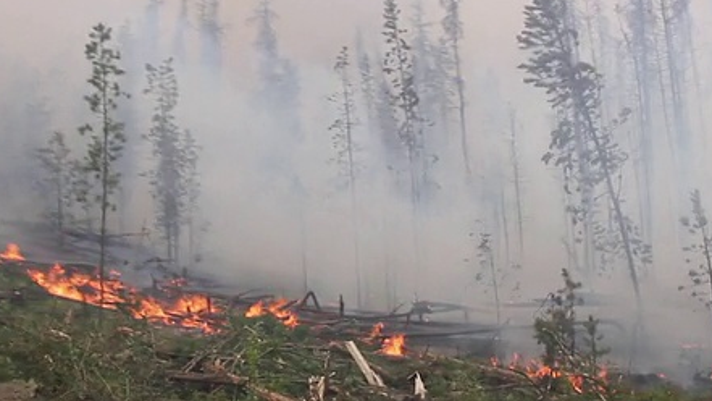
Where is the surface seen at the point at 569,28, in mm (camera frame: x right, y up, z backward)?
(4707, 3795, -14814)

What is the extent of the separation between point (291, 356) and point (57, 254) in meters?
7.61

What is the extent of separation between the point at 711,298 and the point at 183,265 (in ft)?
35.3

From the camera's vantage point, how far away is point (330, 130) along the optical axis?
51.4 ft

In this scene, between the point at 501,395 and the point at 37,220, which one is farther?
the point at 37,220

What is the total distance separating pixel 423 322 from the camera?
13751mm

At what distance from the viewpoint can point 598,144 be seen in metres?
14.3

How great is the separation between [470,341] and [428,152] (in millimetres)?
4457

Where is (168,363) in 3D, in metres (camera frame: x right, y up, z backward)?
(-2.54, -2.21, -9.45)

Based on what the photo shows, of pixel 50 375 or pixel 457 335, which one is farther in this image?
pixel 457 335

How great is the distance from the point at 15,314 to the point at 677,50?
44.3ft

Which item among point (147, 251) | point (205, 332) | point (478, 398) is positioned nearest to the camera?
point (478, 398)

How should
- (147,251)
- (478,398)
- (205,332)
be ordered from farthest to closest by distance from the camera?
1. (147,251)
2. (205,332)
3. (478,398)

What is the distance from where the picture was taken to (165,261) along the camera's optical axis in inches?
599

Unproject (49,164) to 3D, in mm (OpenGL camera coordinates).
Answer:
(-6773, 805, -15518)

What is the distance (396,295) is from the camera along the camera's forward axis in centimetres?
1401

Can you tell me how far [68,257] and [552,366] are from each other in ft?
35.7

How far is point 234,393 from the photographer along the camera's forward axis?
831 centimetres

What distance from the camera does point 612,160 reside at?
14.1 meters

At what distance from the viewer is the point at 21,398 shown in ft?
23.8

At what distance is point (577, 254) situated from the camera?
1359cm

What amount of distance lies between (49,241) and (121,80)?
3891 mm

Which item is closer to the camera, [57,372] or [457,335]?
[57,372]
